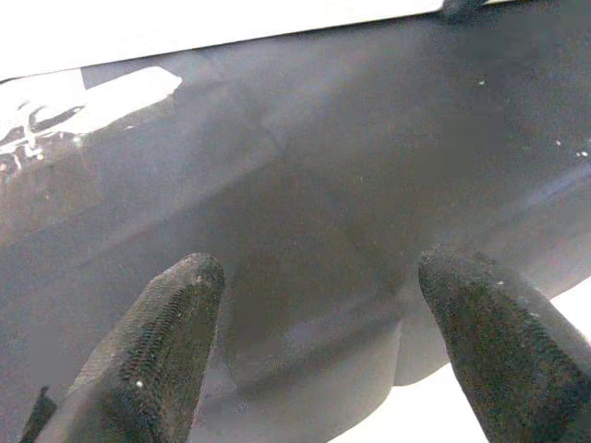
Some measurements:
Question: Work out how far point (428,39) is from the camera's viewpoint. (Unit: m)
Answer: 0.221 m

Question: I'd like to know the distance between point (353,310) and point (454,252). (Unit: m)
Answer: 0.058 m

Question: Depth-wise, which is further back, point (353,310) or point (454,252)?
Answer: point (353,310)

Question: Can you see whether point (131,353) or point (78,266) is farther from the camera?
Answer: point (78,266)

